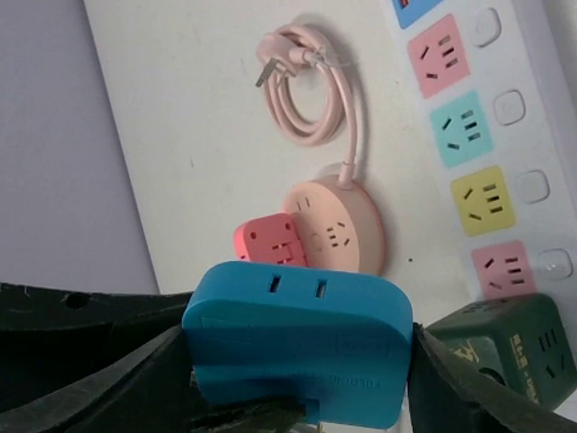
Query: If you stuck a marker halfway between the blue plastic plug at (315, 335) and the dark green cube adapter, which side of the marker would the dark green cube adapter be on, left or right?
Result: Right.
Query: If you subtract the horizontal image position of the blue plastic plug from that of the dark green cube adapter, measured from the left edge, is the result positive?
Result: Yes.
